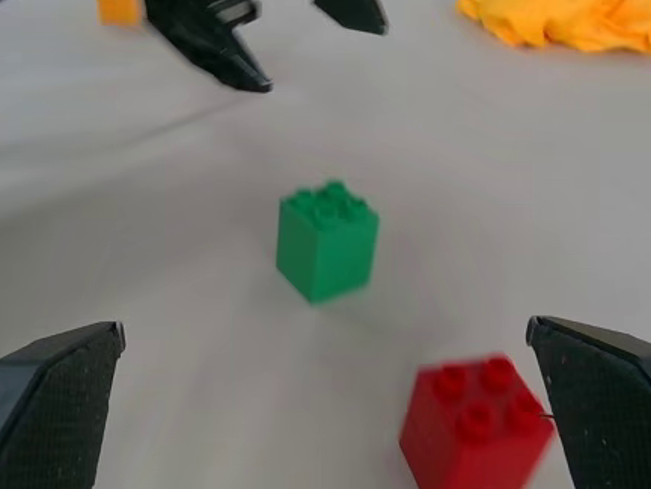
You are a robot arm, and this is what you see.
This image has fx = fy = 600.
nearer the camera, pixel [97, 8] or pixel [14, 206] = Pixel [14, 206].
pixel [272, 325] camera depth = 252 mm.
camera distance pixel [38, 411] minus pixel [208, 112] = -344 mm.
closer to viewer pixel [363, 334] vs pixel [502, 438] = Pixel [502, 438].
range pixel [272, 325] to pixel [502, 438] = 113 mm.
